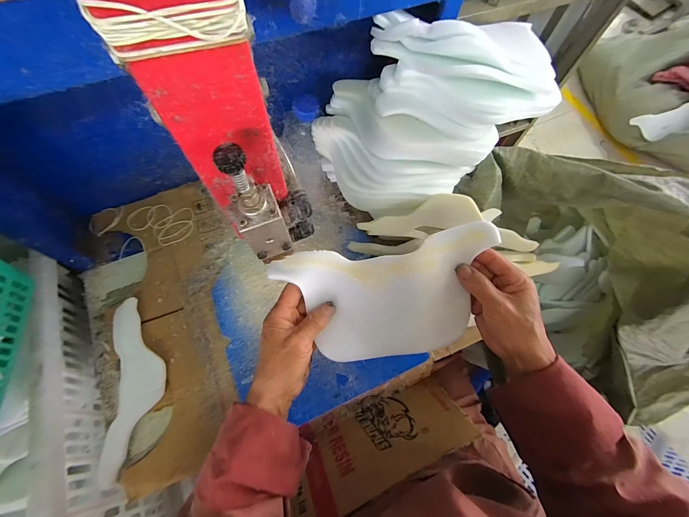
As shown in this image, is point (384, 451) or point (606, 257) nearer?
point (384, 451)

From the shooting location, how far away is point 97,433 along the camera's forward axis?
0.48 m

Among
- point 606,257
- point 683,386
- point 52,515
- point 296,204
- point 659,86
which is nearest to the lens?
point 296,204

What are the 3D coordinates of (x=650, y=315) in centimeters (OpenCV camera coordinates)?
(59.7, 11.2, 59.7)

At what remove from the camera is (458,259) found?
0.35 m

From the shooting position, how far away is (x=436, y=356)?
506 millimetres

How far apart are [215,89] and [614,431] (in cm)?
45.2

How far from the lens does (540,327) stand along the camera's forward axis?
32.3cm

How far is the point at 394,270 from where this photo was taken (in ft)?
1.18

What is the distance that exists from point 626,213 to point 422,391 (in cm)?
65.2

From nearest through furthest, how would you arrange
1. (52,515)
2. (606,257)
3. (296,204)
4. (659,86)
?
(296,204) → (52,515) → (606,257) → (659,86)

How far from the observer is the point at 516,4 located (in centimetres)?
56.8

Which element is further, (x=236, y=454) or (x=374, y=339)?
(x=374, y=339)

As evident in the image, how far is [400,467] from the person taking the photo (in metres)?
0.46

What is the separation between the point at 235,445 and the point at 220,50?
317mm

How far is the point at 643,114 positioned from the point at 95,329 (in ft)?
7.10

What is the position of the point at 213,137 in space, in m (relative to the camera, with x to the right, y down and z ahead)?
(-0.082, -0.075, 0.193)

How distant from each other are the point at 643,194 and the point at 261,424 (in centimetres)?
61.8

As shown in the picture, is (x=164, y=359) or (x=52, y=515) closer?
(x=52, y=515)

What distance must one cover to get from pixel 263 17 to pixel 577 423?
1.725ft

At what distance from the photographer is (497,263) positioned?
1.133 ft

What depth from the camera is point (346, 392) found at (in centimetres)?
48.5

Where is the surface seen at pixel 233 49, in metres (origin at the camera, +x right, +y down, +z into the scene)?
(-0.056, -0.105, 0.154)
